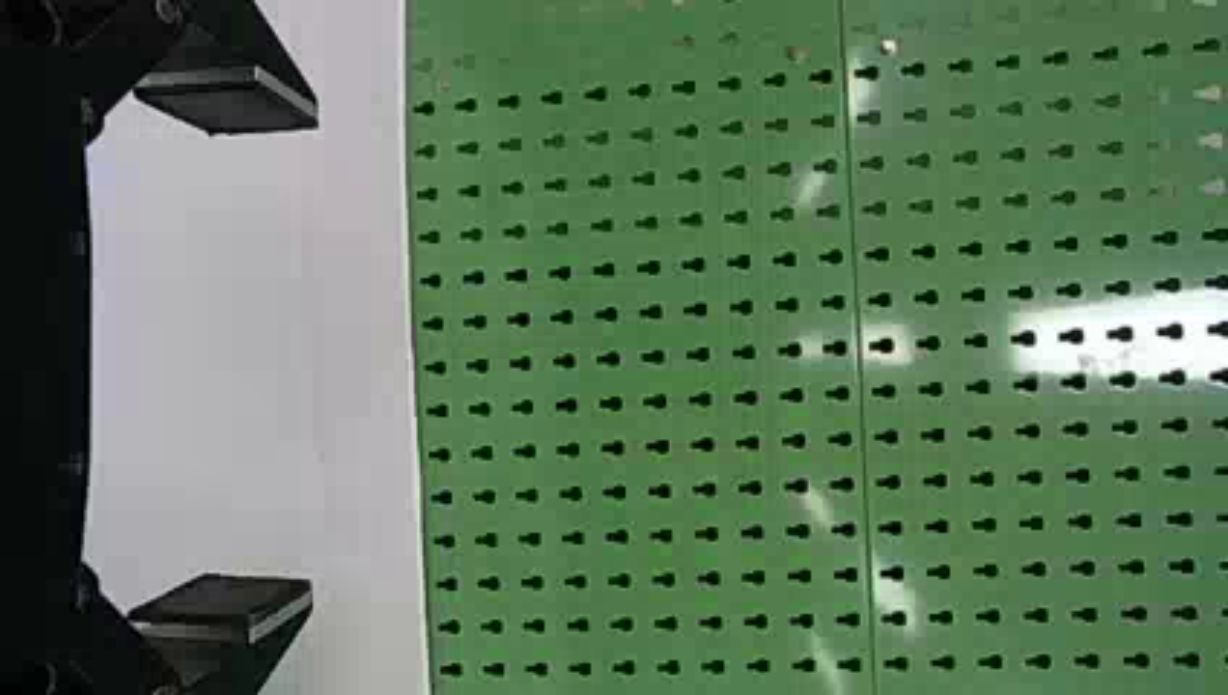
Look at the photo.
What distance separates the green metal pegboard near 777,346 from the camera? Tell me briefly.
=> It's roughly 69.0 centimeters from the lens.
